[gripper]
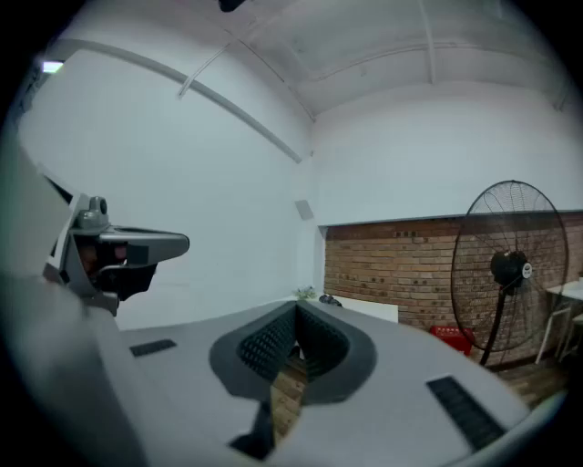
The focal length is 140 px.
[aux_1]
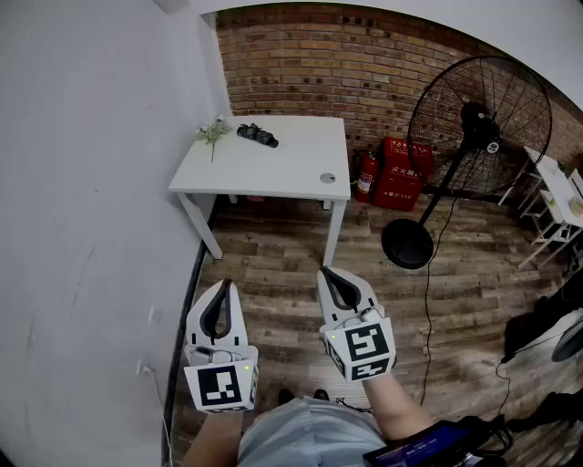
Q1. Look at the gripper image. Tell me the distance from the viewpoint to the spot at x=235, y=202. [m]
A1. Around 0.88 m.

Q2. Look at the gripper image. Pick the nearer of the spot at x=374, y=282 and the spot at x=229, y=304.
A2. the spot at x=229, y=304

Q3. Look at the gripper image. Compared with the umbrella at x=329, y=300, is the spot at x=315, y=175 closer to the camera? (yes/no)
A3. no

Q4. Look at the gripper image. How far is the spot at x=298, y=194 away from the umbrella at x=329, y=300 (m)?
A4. Roughly 1.01 m.

